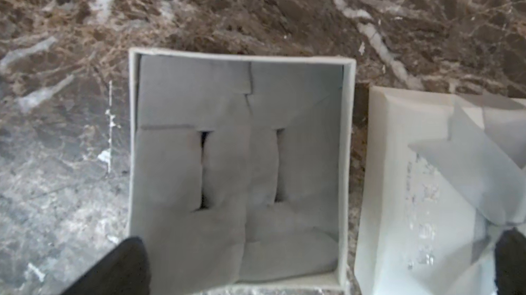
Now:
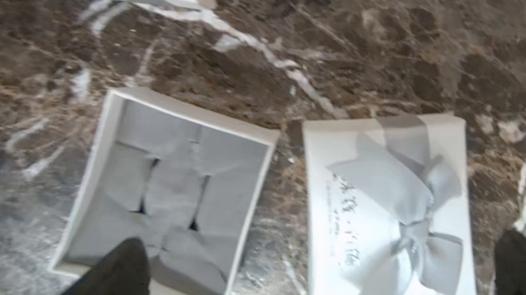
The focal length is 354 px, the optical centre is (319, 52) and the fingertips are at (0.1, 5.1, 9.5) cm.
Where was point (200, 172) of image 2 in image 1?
[268, 126]
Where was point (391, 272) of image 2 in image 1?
[474, 278]
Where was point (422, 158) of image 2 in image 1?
[522, 149]
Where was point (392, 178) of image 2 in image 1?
[487, 168]
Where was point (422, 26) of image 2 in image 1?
out of view
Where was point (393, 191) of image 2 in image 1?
[485, 183]
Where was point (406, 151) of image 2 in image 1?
[505, 138]
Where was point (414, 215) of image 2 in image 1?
[512, 215]
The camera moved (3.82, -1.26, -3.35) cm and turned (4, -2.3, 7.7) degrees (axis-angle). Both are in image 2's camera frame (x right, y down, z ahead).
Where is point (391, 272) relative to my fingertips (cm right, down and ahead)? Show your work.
Match in image 1: (474, 278)
Lens distortion: small
Without the rotation = (474, 278) rotated by (-4, 2.3, -7.7) degrees = (532, 294)
Parallax in x = 532 - 391 = 141 px
Pixels from centre = 532 - 319 = 213 px
Depth = (focal length × move right - pixels from centre × move ahead) / parallax = (354 × 3.82 - 213 × (-3.35)) / 141 = (1352.28 - (-713.55)) / 141 = 2065.83 / 141 = 14.7 cm
Right of the camera ≈ 3.0 cm
Down from the camera ≈ 8.6 cm
Offset = (right, down, depth) - fingertips = (3.0, 8.6, 14.7) - (0.1, 5.1, 9.5) = (2.9, 3.5, 5.2) cm
Would the fingertips close on that exact spot? no
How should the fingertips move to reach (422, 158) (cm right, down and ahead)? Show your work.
Match in image 1: (522, 149)
Lens distortion: small
Without the rotation = (522, 149) rotated by (-4, 2.3, -7.7) degrees = (559, 148)
Parallax in x = 559 - 422 = 137 px
Pixels from centre = 559 - 319 = 240 px
Depth = (focal length × move right - pixels from centre × move ahead) / parallax = (354 × 3.82 - 240 × (-3.35)) / 137 = (1352.28 - (-804)) / 137 = 2156.28 / 137 = 15.7 cm
Right of the camera ≈ 4.6 cm
Down from the camera ≈ 4.4 cm
Offset = (right, down, depth) - fingertips = (4.6, 4.4, 15.7) - (0.1, 5.1, 9.5) = (4.5, -0.7, 6.2) cm
Would the fingertips close on that exact spot? no
